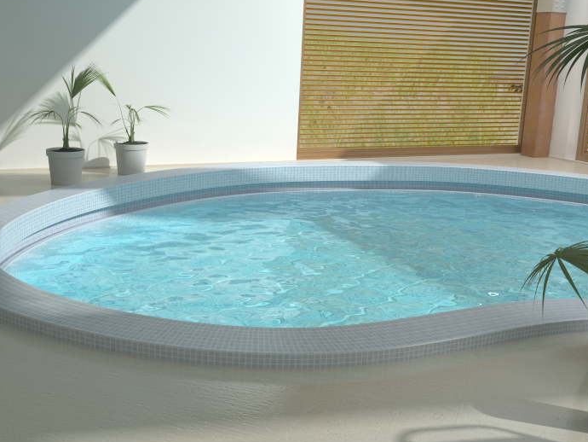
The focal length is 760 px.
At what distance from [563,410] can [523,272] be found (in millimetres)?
3206

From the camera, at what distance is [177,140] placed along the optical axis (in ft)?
31.5

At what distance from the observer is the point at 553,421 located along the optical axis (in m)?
3.32

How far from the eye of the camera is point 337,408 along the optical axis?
3.32 meters

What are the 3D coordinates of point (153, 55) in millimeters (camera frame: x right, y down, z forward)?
(-1727, -2031, 9240)

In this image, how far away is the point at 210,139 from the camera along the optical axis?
32.2ft

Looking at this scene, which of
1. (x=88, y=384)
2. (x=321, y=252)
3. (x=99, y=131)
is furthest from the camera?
(x=99, y=131)

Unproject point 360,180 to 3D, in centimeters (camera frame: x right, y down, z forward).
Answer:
(87, -53, 994)

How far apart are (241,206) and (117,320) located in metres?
4.74

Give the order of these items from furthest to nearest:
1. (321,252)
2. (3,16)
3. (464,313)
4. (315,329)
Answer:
1. (3,16)
2. (321,252)
3. (464,313)
4. (315,329)

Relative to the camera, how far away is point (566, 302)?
4.68 metres

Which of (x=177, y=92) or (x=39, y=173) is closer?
(x=39, y=173)

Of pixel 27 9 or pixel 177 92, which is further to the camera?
pixel 177 92

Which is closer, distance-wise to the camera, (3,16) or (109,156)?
(3,16)

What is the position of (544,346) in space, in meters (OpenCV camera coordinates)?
(1.36, 0.68, 4.18)

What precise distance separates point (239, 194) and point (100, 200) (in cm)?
217

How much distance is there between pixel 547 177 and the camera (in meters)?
9.82

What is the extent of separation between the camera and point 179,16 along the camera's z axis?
9.28 m

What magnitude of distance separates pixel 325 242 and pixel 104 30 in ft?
13.0

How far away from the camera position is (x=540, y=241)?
25.1 ft

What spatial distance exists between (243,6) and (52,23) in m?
2.41

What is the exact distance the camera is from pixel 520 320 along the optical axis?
4321 millimetres

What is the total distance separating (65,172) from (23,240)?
5.30 feet
